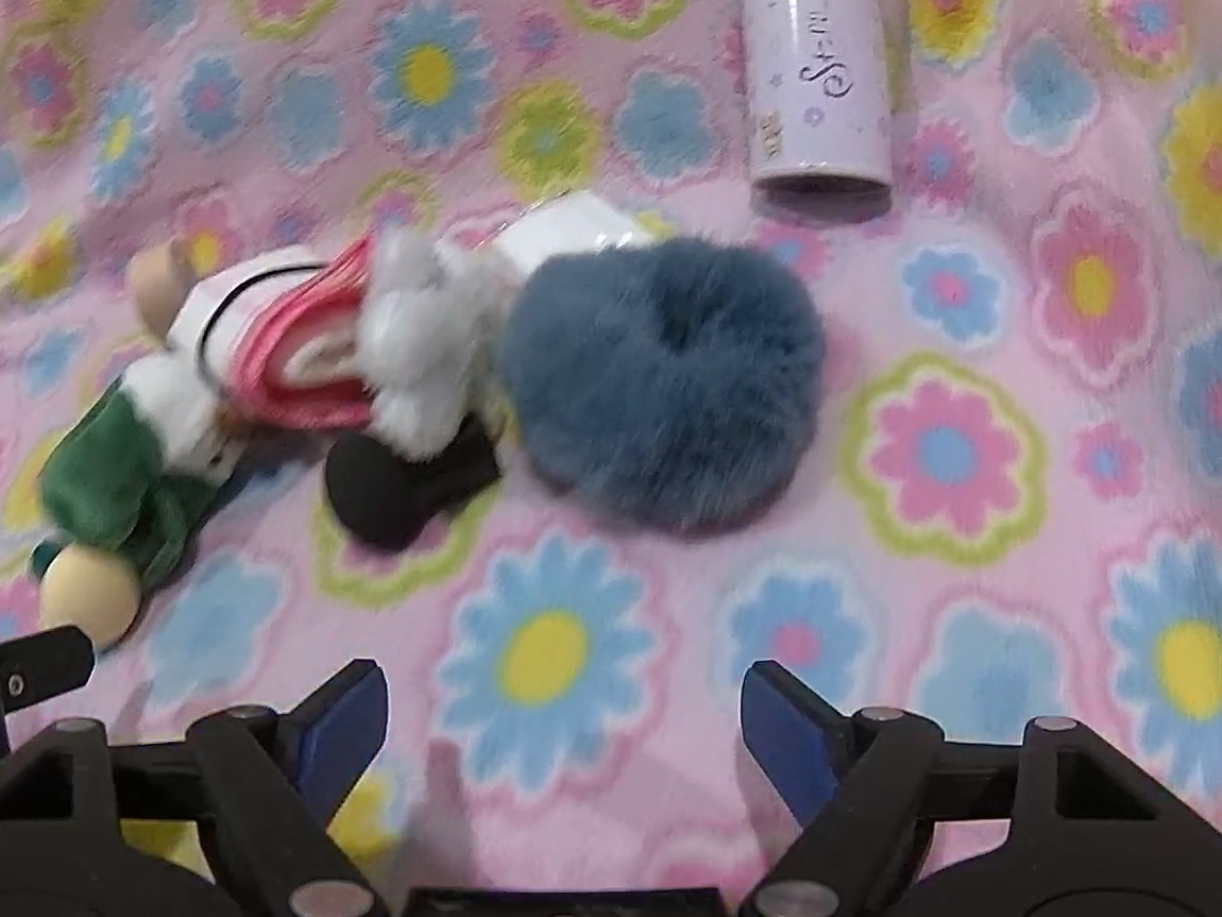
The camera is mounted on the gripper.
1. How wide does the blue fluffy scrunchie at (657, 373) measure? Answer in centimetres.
9.8 cm
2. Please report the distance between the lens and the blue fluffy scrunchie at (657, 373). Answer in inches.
That's 8.7 in.
